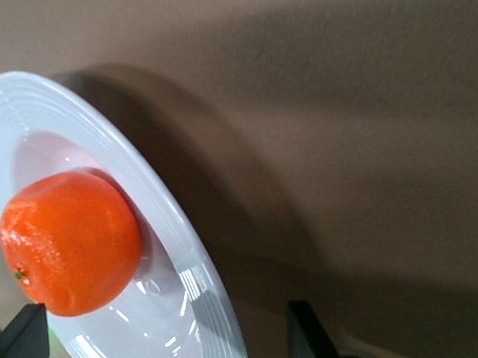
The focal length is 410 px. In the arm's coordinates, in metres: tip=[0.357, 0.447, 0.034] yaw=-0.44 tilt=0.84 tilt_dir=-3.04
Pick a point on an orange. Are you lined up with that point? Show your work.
Orange: pixel (70, 243)
Where the gripper would land if lowered vertically: (221, 264)
Gap right in the image: about -0.048 m
Gap up in the image: about 0.014 m
Image right, in the arm's axes = (cos(yaw), sin(yaw)) = (cos(-0.44), sin(-0.44)) = (0.905, -0.426)
Image up, in the arm's axes = (-sin(yaw), cos(yaw)) = (0.426, 0.905)
Move = gap right * image right + gap up * image up = -0.048 * (0.905, -0.426) + 0.014 * (0.426, 0.905) = (-0.037, 0.033) m
Target = tip + move = (0.357, 0.447) + (-0.037, 0.033) = (0.320, 0.480) m
Distance to move = sqrt((-0.037)^2 + 0.033^2) = 0.050 m
Lined up (within 0.02 m)? 0.050 >= 0.02, so no
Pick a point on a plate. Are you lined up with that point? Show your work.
Plate: pixel (164, 346)
Where the gripper would land if lowered vertically: (221, 264)
Gap right in the image: about -0.027 m
Gap up in the image: about -0.068 m
Image right, in the arm's axes = (cos(yaw), sin(yaw)) = (cos(-0.44), sin(-0.44)) = (0.905, -0.426)
Image up, in the arm's axes = (-sin(yaw), cos(yaw)) = (0.426, 0.905)
Move = gap right * image right + gap up * image up = -0.027 * (0.905, -0.426) + (-0.068) * (0.426, 0.905) = (-0.053, -0.050) m
Target = tip + move = (0.357, 0.447) + (-0.053, -0.050) = (0.304, 0.397) m
Distance to move = sqrt((-0.053)^2 + (-0.050)^2) = 0.073 m
Lined up (within 0.02 m)? 0.073 >= 0.02, so no
